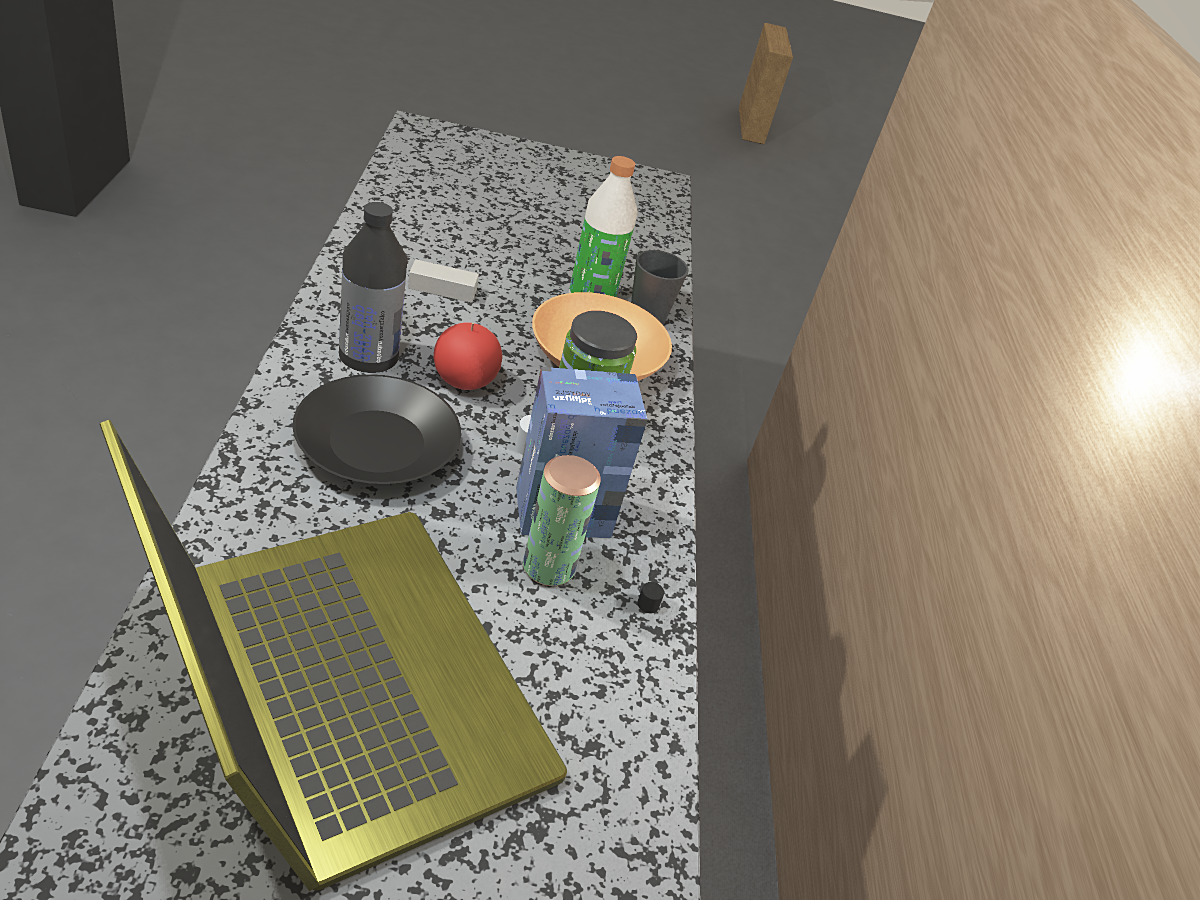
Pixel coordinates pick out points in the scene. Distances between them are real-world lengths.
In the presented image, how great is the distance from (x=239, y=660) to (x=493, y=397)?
1.494ft

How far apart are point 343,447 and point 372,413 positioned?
6.5 cm

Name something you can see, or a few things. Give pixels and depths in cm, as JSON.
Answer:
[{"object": "laptop", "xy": [345, 687], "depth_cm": 84.8}, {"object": "cap", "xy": [650, 597], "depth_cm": 98.1}]

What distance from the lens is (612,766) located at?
2.819 feet

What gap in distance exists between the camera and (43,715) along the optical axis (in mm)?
1434

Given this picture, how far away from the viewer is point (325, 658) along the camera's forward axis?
865 millimetres

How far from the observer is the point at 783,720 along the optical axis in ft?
5.224

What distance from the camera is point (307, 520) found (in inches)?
39.11

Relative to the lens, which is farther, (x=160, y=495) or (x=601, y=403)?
(x=160, y=495)

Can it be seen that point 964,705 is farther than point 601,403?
Yes

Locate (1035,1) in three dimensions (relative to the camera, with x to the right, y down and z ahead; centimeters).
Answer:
(51.4, -52.9, 118.9)

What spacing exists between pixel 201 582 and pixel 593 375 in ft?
1.335

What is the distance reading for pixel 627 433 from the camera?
96.0 cm

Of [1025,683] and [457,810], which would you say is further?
[1025,683]

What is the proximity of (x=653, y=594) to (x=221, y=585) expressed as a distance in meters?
0.400

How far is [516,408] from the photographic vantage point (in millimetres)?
1186

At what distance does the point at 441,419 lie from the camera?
1119 mm

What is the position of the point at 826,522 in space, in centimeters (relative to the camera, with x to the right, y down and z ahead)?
(35.3, 11.3, 157.3)
